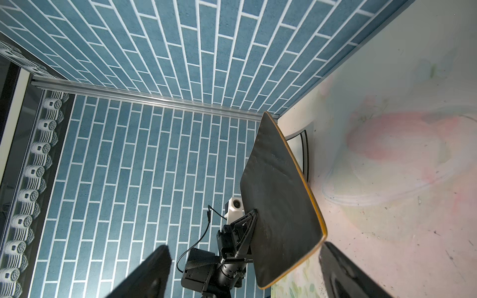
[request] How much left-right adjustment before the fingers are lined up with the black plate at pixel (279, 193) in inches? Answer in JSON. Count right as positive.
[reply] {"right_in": 2.1}
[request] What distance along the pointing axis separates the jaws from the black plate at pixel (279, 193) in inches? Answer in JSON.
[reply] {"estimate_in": 5.0}
